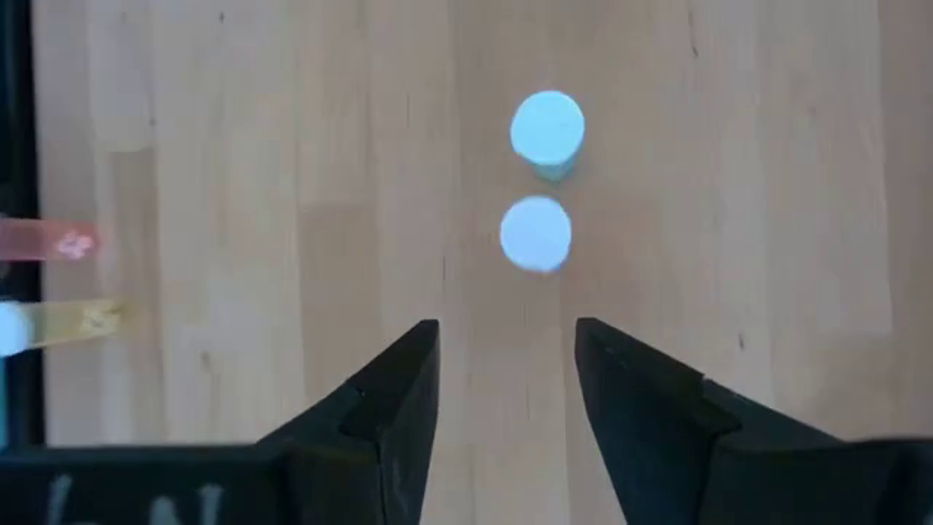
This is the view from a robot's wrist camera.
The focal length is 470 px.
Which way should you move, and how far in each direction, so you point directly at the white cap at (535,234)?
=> Jog 0.015 meters to the right and 0.005 meters up.
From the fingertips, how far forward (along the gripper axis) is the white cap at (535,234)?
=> 0.065 meters more.
